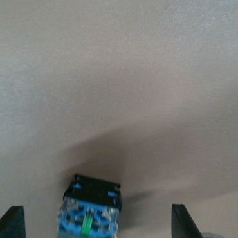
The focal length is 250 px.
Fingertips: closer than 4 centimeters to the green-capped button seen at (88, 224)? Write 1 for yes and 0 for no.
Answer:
1
